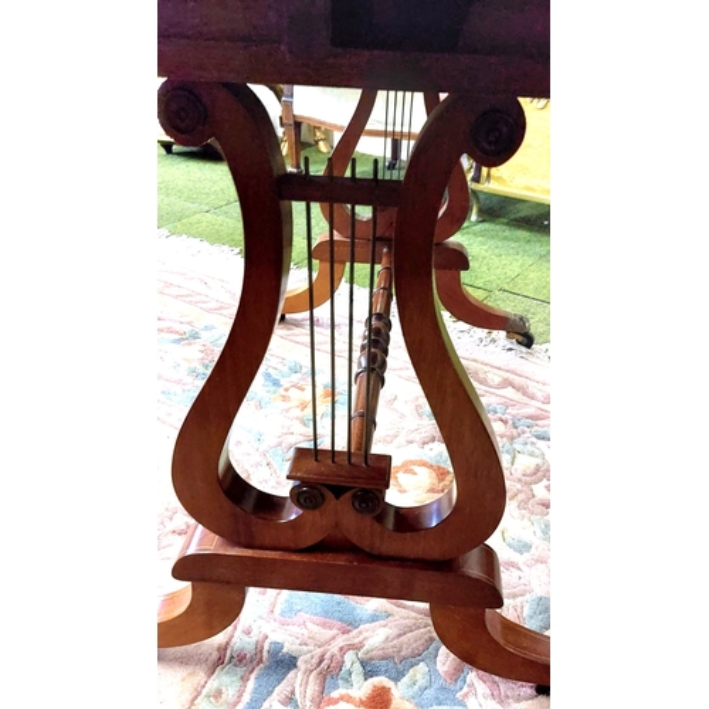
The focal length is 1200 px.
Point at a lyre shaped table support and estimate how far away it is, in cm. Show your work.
Pixel: (336, 523)
Edge pixels: (243, 85), (362, 592)
Span in pixels = √((362 - 243)² + (592 - 85)²) = 521 px
Actual span ≈ 53.4 cm
Distance = focal length · actual span / span in pixels = 1200 · 53.4 / 521 = 123.0 cm
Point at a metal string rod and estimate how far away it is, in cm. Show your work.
Pixel: (370, 305)
Edge pixels: (365, 464), (376, 160)
Span in pixels = √((376 - 365)² + (464 - 160)²) = 304 px
Actual span ≈ 31.9 cm
Distance = focal length · actual span / span in pixels = 1200 · 31.9 / 304 = 125.9 cm
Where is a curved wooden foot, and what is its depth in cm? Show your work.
Pixel: (494, 643)
Edge pixels: (431, 614), (549, 668)
Span in pixels = √((549 - 431)² + (668 - 614)²) = 130 px
Actual span ≈ 13.9 cm
Distance = focal length · actual span / span in pixels = 1200 · 13.9 / 130 = 128.3 cm
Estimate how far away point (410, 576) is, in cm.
125.9
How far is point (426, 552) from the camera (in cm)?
125.7
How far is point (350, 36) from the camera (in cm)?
100.2
